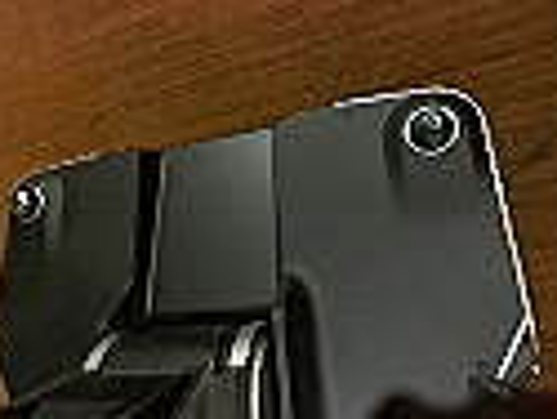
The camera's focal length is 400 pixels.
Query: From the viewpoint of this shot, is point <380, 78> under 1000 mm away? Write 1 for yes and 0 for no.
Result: 1
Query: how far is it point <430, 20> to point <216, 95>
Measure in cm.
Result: approx. 39.6 cm
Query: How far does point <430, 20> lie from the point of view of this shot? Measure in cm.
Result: approx. 62.5 cm
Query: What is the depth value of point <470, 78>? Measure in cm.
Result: approx. 61.3 cm
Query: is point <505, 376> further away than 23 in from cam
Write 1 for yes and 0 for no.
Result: 0
